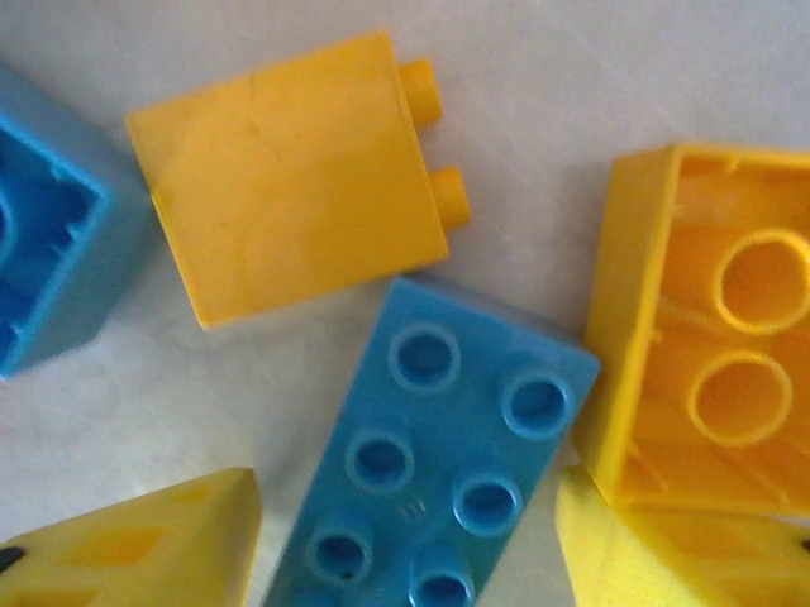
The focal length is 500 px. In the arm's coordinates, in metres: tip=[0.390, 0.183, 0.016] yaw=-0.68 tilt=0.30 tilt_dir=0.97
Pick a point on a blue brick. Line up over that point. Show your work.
Blue brick: pixel (437, 487)
Where the gripper would land: (407, 492)
Gap right in the image ≈ 0.005 m
Gap up in the image ≈ 0.011 m
Image right, in the arm's axes = (cos(yaw), sin(yaw)) = (cos(-0.68), sin(-0.68)) = (0.778, -0.629)
Image up, in the arm's axes = (-sin(yaw), cos(yaw)) = (0.629, 0.778)
Move = gap right · image right + gap up · image up = 0.005 · (0.778, -0.629) + 0.011 · (0.629, 0.778) = (0.011, 0.005) m
New position = tip + move = (0.390, 0.183) + (0.011, 0.005) = (0.401, 0.188) m
Distance to move = √(0.011² + 0.005²) = 0.012 m
Lined up to begin with (within 0.02 m)? 0.012 < 0.02, so yes
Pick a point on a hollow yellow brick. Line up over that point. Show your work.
Hollow yellow brick: pixel (709, 329)
Where the gripper would land: (407, 492)
Gap right in the image ≈ 0.043 m
Gap up in the image ≈ 0.035 m
Image right, in the arm's axes = (cos(yaw), sin(yaw)) = (cos(-0.68), sin(-0.68)) = (0.778, -0.629)
Image up, in the arm's axes = (-sin(yaw), cos(yaw)) = (0.629, 0.778)
Move = gap right · image right + gap up · image up = 0.043 · (0.778, -0.629) + 0.035 · (0.629, 0.778) = (0.055, 0.000) m
New position = tip + move = (0.390, 0.183) + (0.055, 0.000) = (0.445, 0.183) m
Distance to move = √(0.055² + 0.000²) = 0.055 m
Lined up to begin with (within 0.02 m)? 0.055 ≥ 0.02, so no
